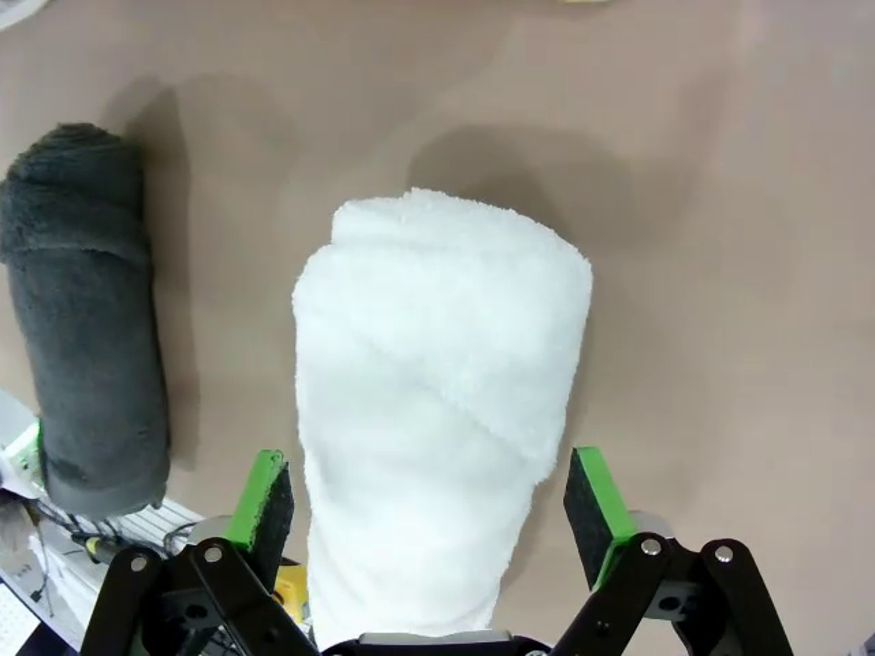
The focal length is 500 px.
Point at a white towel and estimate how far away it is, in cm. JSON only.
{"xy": [435, 412], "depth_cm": 12.1}
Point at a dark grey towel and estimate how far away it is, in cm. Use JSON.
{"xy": [86, 308], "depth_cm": 17.3}
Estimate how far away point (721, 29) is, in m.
0.123
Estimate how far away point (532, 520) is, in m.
0.217
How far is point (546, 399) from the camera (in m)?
0.131
